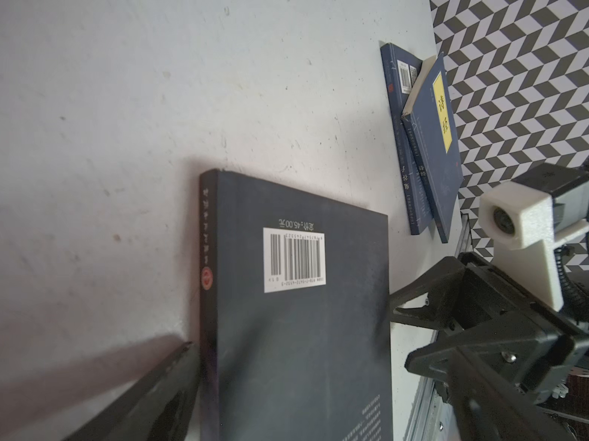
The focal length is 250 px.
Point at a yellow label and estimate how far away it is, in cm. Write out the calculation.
Position in the image: (442, 112)
Endpoints: (436, 77), (448, 149)
Size in the image = √((448 − 436)² + (149 − 77)²) = 73 px
Actual size ≈ 9.8 cm
Distance from the camera = focal length × actual size / size in the image = 250 × 9.8 / 73 = 33.6 cm
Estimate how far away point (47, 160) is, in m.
0.072
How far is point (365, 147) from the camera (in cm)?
24.4
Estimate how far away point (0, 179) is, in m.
0.065
